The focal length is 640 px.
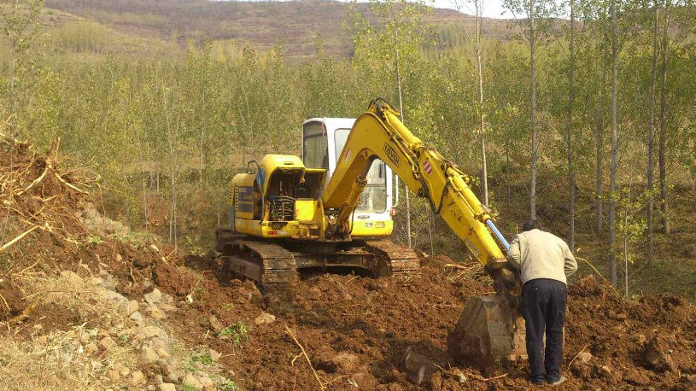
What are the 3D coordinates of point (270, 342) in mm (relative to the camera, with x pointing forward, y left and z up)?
(8223, 1003, -1899)

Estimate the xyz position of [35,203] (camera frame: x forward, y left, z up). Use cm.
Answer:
(870, 432, -11)

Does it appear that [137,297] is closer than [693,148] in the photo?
Yes

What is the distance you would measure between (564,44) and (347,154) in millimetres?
19375

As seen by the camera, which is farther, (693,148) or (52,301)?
(693,148)

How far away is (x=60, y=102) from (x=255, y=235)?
19.0 metres

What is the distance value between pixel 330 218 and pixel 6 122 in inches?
205

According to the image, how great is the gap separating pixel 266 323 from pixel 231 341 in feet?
2.64

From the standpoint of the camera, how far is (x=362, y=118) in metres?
9.46

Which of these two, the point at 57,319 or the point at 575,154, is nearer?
the point at 57,319

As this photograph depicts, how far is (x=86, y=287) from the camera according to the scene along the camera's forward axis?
754 centimetres

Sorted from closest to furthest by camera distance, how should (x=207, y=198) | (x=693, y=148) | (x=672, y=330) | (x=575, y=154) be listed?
(x=672, y=330) < (x=693, y=148) < (x=575, y=154) < (x=207, y=198)

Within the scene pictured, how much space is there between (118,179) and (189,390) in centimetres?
2086

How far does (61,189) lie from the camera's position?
9.52m

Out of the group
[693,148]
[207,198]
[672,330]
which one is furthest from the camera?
[207,198]

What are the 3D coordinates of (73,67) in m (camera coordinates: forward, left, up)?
(49.38, 21.42, 9.98)

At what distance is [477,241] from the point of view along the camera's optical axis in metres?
6.82

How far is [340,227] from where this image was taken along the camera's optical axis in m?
10.7

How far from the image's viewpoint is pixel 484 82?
3059 centimetres

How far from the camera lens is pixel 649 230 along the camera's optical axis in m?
23.1

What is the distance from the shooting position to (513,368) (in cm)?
643

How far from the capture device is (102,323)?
678 cm

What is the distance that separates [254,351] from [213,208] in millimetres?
23751
